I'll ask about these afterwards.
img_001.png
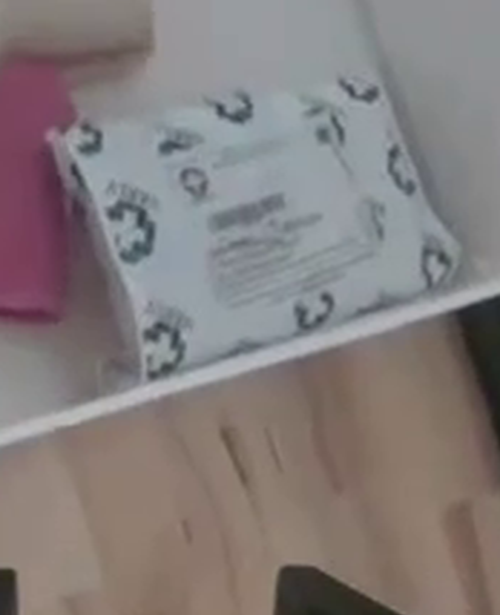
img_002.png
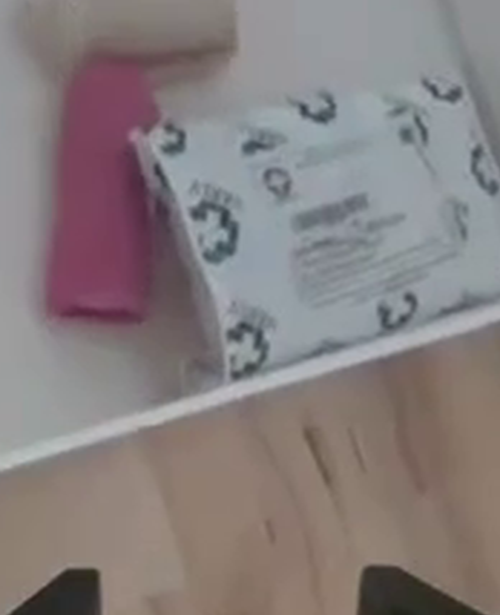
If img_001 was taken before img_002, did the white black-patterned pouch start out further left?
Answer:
yes
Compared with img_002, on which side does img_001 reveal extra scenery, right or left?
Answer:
right
